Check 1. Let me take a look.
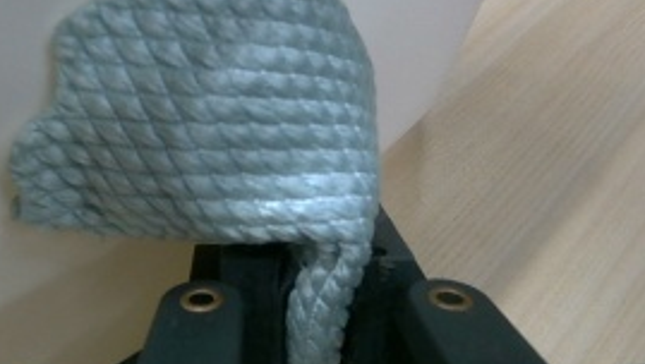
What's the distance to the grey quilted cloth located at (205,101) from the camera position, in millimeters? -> about 71 millimetres
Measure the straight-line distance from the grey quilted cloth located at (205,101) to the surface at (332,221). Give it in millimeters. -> about 27 millimetres
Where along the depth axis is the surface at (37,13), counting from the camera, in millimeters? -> about 57 millimetres
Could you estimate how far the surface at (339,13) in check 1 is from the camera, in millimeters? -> about 78 millimetres
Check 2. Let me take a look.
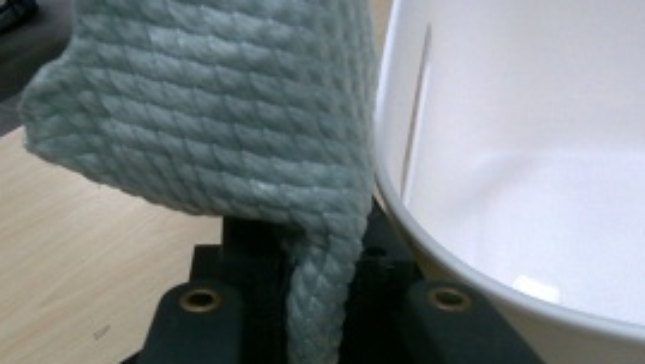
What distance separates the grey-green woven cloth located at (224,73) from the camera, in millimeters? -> about 69 millimetres
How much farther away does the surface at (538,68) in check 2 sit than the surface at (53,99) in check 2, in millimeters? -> about 207 millimetres
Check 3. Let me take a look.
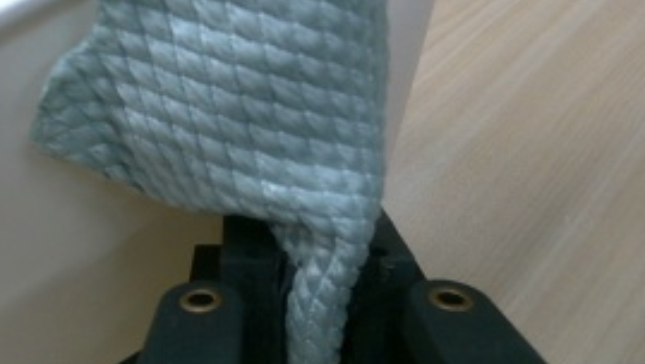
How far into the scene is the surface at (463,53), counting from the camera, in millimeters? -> about 259 millimetres
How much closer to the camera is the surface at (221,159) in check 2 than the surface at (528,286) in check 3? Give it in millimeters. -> 120 millimetres
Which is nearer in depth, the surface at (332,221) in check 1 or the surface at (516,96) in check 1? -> the surface at (332,221) in check 1
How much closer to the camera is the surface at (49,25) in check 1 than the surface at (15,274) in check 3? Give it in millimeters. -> 25 millimetres
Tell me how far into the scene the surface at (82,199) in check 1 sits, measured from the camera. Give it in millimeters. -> about 72 millimetres
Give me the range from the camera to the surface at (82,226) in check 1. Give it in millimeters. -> about 74 millimetres
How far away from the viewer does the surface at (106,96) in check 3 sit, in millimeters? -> about 72 millimetres
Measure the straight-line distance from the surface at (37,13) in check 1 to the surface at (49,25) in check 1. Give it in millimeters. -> about 2 millimetres
